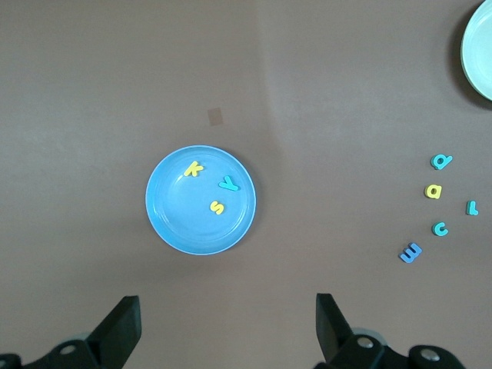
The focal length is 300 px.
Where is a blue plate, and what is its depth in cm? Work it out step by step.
Pixel: (201, 196)
Edge pixels: (146, 200), (255, 200)
Apparent size = 255 − 146 = 109 px
True size ≈ 19.6 cm
Distance = focal length × true size / apparent size = 300 × 19.6 / 109 = 53.9 cm
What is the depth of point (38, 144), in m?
0.555
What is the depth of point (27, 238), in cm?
57.2
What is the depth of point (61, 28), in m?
0.533
